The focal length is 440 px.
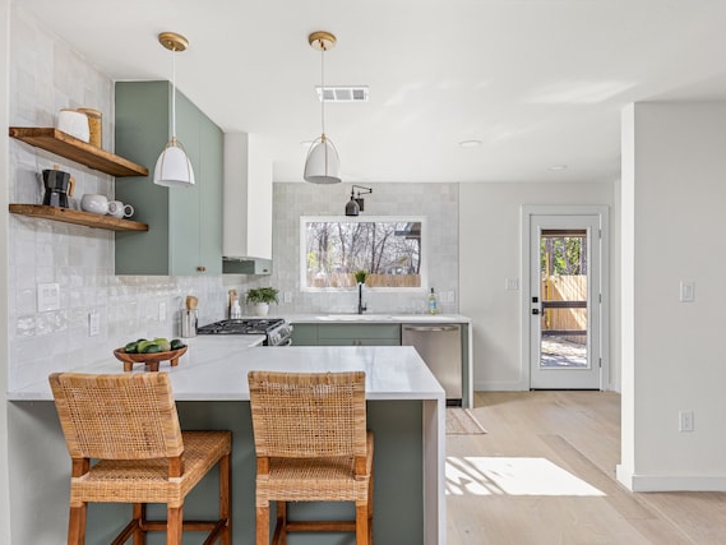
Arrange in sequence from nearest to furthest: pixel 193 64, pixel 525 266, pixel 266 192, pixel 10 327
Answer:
pixel 10 327, pixel 193 64, pixel 266 192, pixel 525 266

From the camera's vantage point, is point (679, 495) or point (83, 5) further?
point (679, 495)

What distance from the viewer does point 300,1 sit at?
164cm

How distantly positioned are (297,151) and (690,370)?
314 cm

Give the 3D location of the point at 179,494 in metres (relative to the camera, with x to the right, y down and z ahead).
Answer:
(-0.60, 0.73, 1.44)

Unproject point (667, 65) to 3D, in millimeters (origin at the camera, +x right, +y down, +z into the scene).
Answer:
(1496, -1014, 2165)

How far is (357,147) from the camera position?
3.50 metres

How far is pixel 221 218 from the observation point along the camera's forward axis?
322 centimetres

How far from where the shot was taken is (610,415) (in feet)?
13.4

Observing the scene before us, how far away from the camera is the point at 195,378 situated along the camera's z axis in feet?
6.05

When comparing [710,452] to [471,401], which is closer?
[710,452]

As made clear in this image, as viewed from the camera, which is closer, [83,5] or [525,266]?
[83,5]

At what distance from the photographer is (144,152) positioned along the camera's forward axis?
88.9 inches

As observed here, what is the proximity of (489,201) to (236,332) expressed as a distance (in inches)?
125

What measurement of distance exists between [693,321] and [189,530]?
2964 millimetres

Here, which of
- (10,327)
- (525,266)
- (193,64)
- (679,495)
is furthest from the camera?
(525,266)

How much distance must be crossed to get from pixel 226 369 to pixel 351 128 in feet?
6.05

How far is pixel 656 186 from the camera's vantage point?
2.68 meters

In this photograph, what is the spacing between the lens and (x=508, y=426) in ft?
12.5

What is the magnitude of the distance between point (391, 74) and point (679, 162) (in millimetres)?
1867

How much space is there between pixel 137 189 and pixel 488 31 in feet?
6.04

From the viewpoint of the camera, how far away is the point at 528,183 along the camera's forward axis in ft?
16.2

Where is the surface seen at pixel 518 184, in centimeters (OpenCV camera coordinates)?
(175, -99, 495)
